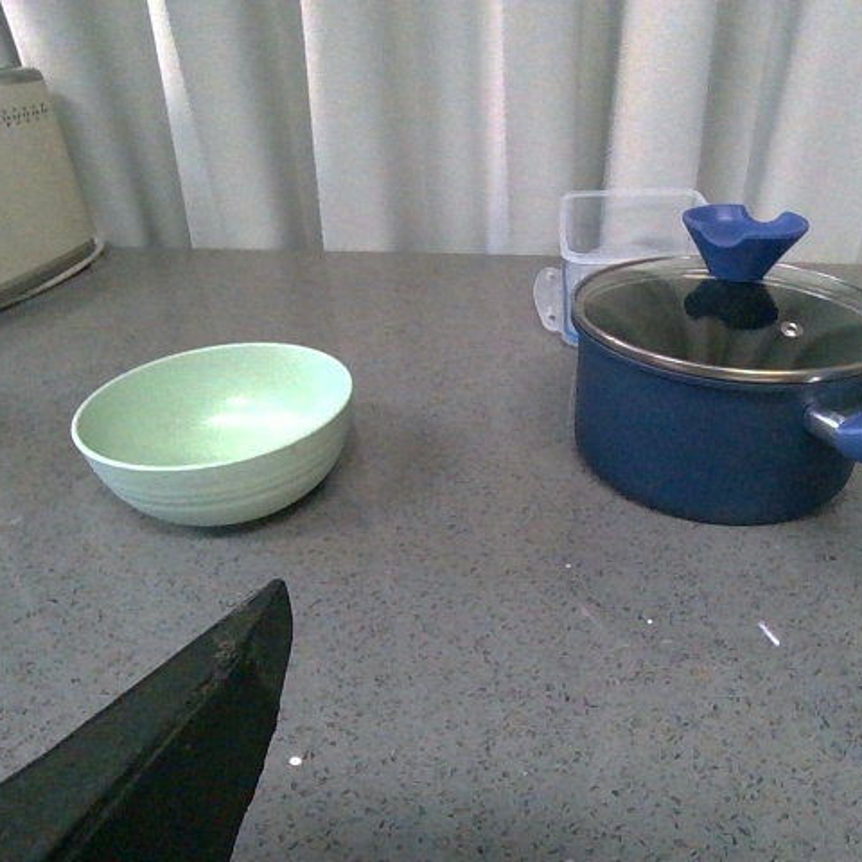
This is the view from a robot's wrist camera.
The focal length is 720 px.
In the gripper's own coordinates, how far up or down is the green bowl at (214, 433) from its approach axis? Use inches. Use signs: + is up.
-5.4

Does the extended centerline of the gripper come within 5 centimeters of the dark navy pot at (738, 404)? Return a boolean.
False

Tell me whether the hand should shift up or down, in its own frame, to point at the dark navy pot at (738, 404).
down

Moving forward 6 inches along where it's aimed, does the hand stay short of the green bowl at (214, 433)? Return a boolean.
True

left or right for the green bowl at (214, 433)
left

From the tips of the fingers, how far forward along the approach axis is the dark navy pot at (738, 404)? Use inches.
8.4

